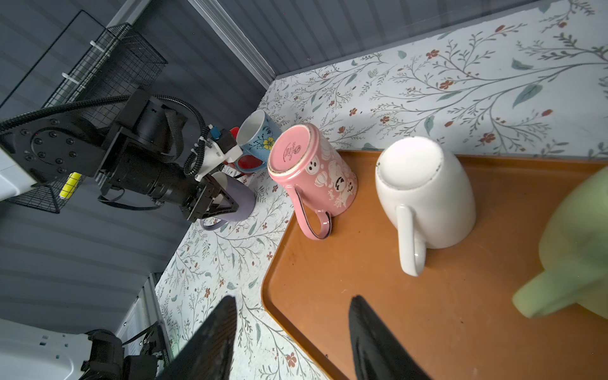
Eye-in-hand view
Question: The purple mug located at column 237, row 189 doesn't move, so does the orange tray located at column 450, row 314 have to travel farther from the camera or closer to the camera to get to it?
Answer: Farther.

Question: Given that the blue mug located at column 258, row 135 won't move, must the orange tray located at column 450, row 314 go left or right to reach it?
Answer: Left.

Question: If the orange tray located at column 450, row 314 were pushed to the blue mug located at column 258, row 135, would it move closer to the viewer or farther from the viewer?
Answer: Farther.

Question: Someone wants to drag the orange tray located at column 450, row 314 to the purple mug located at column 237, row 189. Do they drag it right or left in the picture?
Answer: Left.

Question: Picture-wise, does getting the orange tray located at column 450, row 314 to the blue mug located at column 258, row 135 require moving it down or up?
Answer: Up.

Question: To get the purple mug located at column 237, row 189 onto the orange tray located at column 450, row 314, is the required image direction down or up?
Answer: Down.

